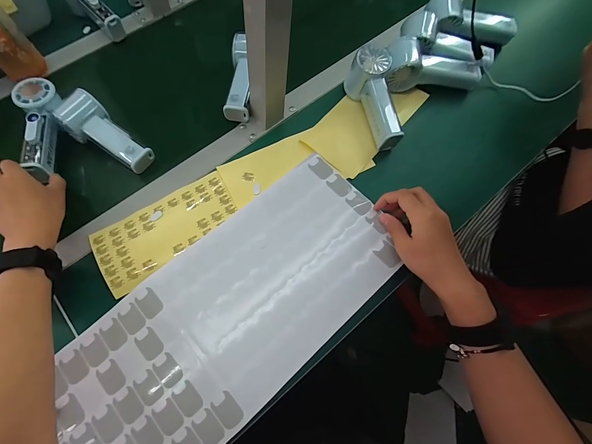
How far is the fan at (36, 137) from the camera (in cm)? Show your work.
Edge pixels: (32, 77), (46, 183)
Real size ≈ 15.5 cm
Size in pixels = √((46 - 32)² + (183 - 77)²) = 107 px
Focal length ≈ 280 px
Distance from the camera = focal length × real size / size in pixels = 280 × 15.5 / 107 = 40.6 cm
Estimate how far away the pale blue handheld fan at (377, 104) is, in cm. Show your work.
Edge pixels: (364, 45), (381, 151)
Real size ≈ 16.3 cm
Size in pixels = √((381 - 364)² + (151 - 45)²) = 107 px
Distance from the camera = focal length × real size / size in pixels = 280 × 16.3 / 107 = 42.7 cm
